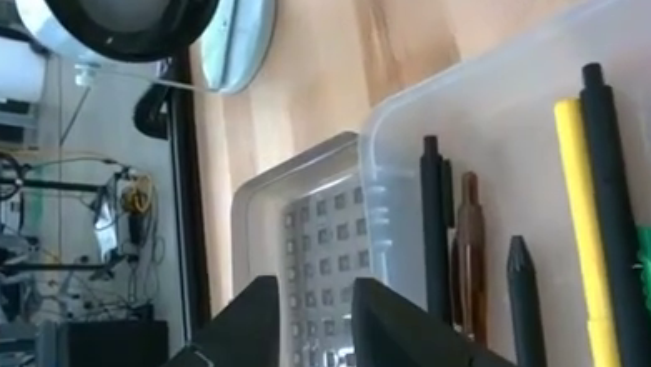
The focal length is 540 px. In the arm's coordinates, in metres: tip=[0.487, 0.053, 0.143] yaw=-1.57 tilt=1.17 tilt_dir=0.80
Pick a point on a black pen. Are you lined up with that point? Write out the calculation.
Black pen: at (636, 347)
Where the gripper would land, going straight down: (624, 331)
Error right in the picture ≈ 0.003 m
Error up in the picture ≈ -0.005 m
Picture right, in the arm's axes = (cos(yaw), sin(yaw)) = (cos(-1.57), sin(-1.57)) = (0.001, -1.000)
Picture up, in the arm's axes = (-sin(yaw), cos(yaw)) = (1.000, 0.001)
Move = error right · picture right + error up · picture up = 0.003 · (0.001, -1.000) + (-0.005) · (1.000, 0.001) = (-0.005, -0.003) m
Goal = tip + move = (0.487, 0.053) + (-0.005, -0.003) = (0.482, 0.050) m
Distance to move = √((-0.005)² + (-0.003)²) = 0.006 m
Lined up (within 0.02 m)? 0.006 < 0.02, so yes
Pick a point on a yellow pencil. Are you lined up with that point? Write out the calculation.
Yellow pencil: at (566, 109)
Where the gripper would land, going straight down: (624, 331)
Error right in the picture ≈ 0.001 m
Error up in the picture ≈ 0.076 m
Picture right, in the arm's axes = (cos(yaw), sin(yaw)) = (cos(-1.57), sin(-1.57)) = (0.001, -1.000)
Picture up, in the arm's axes = (-sin(yaw), cos(yaw)) = (1.000, 0.001)
Move = error right · picture right + error up · picture up = 0.001 · (0.001, -1.000) + 0.076 · (1.000, 0.001) = (0.076, -0.001) m
Goal = tip + move = (0.487, 0.053) + (0.076, -0.001) = (0.563, 0.052) m
Distance to move = √(0.076² + (-0.001)²) = 0.076 m
Lined up (within 0.02 m)? 0.076 ≥ 0.02, so no
